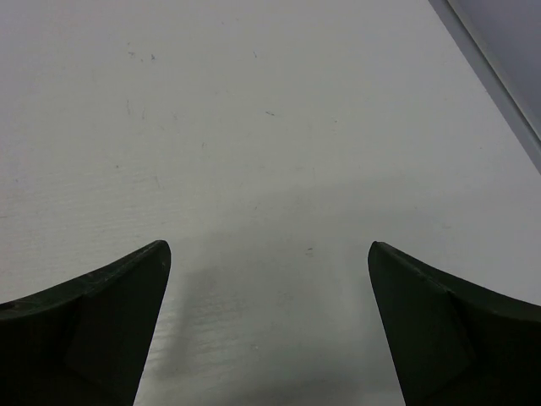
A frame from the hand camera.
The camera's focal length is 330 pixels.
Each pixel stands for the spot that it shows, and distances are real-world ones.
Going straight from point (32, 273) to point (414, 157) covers 0.258 meters.
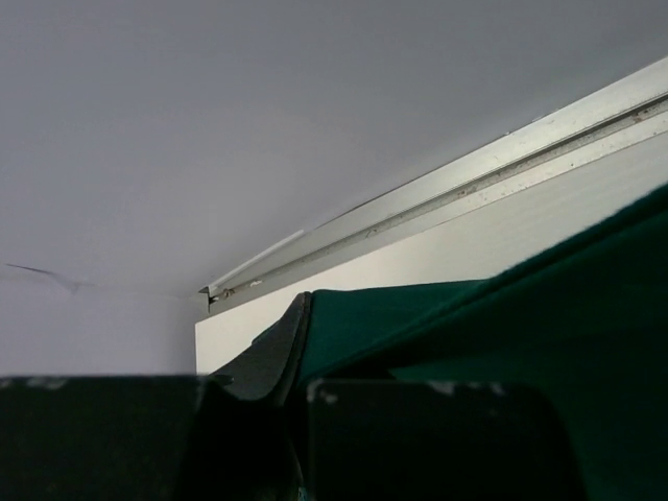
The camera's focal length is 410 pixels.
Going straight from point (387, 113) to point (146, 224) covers 0.228 meters.
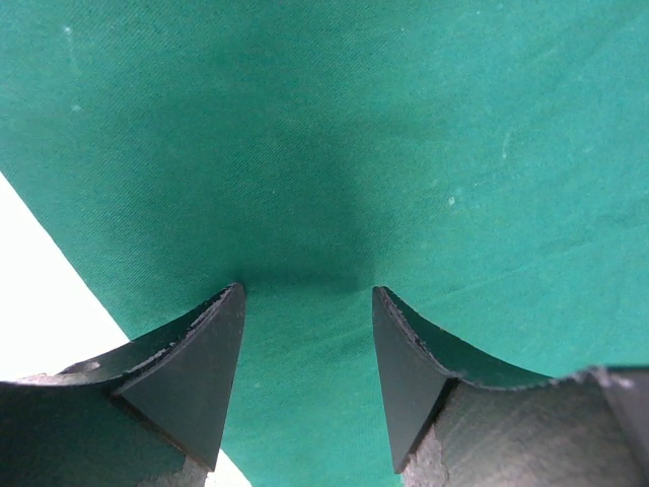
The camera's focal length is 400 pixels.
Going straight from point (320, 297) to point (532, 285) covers 0.098 meters.
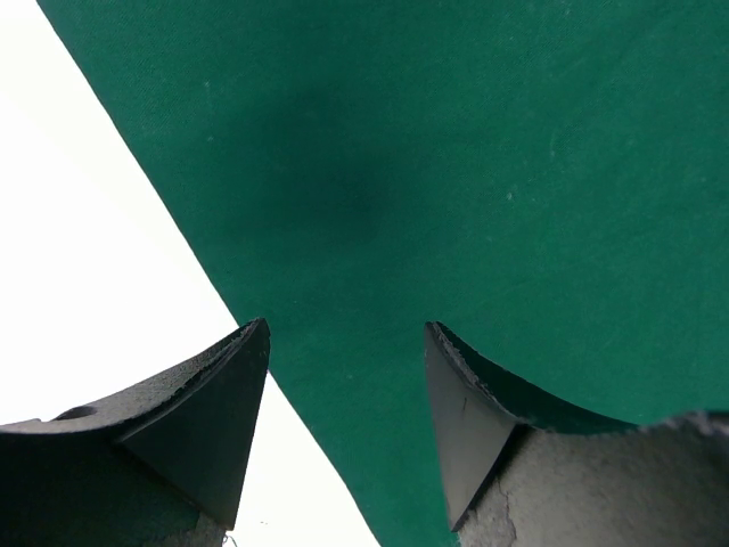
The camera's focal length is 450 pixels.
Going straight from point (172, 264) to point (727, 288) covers 0.268 meters.
